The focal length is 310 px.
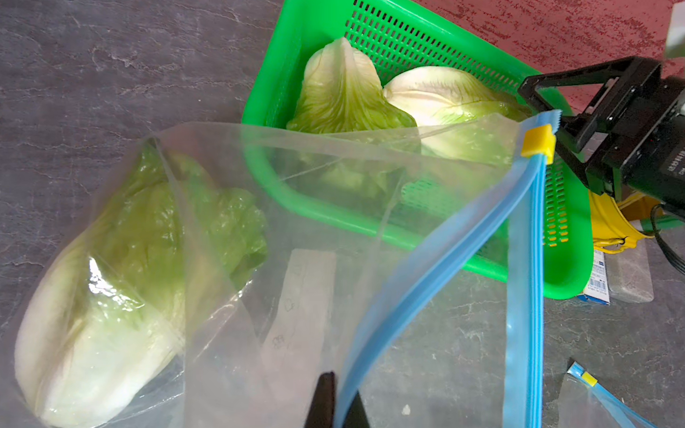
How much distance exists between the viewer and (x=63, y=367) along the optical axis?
0.614 feet

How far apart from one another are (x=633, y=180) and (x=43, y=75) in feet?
1.697

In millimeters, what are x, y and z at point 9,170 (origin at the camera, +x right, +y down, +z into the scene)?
(-284, -35, 261)

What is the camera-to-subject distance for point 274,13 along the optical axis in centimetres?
40.7

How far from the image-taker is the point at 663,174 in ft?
0.745

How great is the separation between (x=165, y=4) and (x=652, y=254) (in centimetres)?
80.5

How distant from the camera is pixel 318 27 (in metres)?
0.355

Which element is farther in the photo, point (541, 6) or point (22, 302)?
point (541, 6)

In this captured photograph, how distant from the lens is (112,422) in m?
0.240

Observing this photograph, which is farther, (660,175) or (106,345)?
(660,175)

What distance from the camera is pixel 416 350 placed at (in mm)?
345

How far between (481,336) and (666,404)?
1.045 feet

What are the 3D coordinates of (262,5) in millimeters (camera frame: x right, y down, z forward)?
(-105, -254, 404)

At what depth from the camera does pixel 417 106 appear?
33.3 cm

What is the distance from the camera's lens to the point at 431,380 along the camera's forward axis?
1.121 ft

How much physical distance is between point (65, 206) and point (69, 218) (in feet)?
0.037
